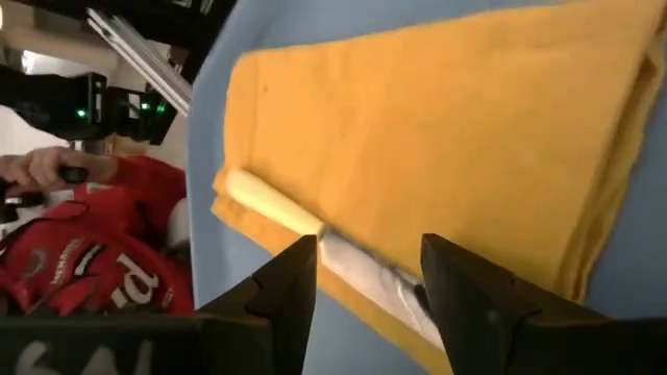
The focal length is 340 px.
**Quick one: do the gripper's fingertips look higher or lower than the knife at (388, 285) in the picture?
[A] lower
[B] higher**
B

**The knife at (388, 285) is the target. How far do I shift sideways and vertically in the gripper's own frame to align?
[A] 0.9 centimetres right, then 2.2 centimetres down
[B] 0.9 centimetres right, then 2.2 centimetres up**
A

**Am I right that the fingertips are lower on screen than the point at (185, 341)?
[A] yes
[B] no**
B

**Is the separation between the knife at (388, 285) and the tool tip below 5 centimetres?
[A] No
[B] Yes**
B

